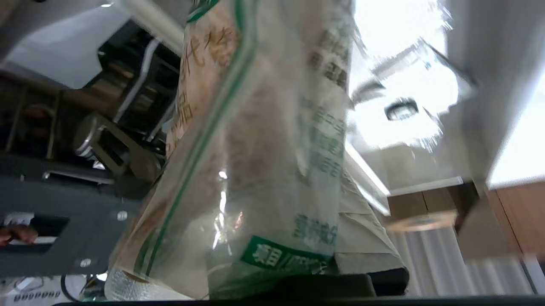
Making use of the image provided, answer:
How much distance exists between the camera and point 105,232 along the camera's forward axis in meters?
0.35

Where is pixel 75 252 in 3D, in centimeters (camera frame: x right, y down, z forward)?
(-24.4, 11.6, 34.0)

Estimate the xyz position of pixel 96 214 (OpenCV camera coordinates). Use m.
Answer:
(-0.208, 0.066, 0.325)

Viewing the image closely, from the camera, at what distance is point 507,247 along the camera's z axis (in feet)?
1.82

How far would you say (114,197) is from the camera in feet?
1.08

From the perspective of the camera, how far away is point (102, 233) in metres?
0.34

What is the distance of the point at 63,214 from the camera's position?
1.000 ft

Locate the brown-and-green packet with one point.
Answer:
(255,148)

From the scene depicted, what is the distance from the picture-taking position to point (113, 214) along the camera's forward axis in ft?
1.11

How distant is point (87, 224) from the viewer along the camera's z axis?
32.6 centimetres

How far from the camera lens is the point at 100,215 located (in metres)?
0.33
